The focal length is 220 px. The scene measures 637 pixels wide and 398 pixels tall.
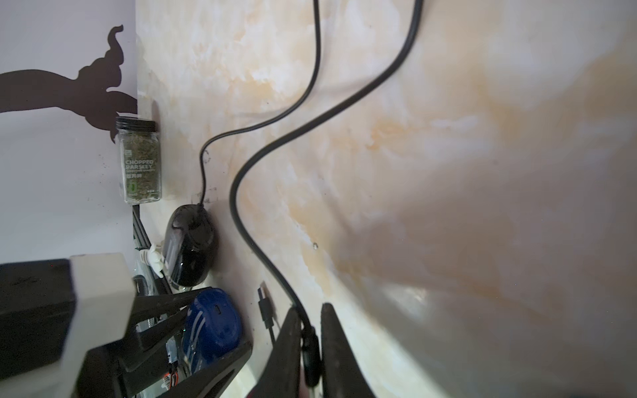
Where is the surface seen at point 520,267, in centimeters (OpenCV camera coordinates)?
(6.2, 2.1, 6.5)

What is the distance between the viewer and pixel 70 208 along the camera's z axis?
43.3 centimetres

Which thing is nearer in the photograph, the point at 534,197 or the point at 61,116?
the point at 534,197

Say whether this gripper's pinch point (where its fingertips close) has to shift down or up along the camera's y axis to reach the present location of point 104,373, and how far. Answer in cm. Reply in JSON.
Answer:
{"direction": "down", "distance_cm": 4.9}

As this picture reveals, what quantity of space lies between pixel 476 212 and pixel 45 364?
0.168 metres

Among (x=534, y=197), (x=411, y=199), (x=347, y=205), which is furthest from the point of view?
(x=347, y=205)

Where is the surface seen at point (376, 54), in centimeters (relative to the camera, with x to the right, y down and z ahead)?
(2.7, -5.1, 9.0)

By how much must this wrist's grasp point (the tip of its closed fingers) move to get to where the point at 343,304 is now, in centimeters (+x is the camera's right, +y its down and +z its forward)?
(1.6, 0.2, 1.7)

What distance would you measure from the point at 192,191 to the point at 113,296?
0.153 meters

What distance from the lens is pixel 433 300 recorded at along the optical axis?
83 millimetres

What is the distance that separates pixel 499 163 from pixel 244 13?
0.164 metres

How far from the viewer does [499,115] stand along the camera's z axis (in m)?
0.066

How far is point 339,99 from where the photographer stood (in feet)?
0.339

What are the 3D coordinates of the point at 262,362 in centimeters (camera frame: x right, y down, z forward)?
(-3.7, 12.2, 17.1)

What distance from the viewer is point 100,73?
390 millimetres

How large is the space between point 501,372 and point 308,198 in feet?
0.310

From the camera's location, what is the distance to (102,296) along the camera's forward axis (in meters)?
0.095

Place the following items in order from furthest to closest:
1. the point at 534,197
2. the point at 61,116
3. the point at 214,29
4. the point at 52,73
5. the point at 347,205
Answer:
1. the point at 61,116
2. the point at 52,73
3. the point at 214,29
4. the point at 347,205
5. the point at 534,197

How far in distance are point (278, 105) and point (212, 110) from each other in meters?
0.089

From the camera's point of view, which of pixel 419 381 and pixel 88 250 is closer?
pixel 419 381

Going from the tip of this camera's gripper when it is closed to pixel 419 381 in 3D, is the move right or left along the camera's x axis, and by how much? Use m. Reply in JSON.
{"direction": "right", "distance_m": 0.043}

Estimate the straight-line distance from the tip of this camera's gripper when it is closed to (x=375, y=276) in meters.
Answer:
0.032

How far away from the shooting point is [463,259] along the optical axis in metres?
0.075

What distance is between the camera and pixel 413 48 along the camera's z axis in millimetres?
80

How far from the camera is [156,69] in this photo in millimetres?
294
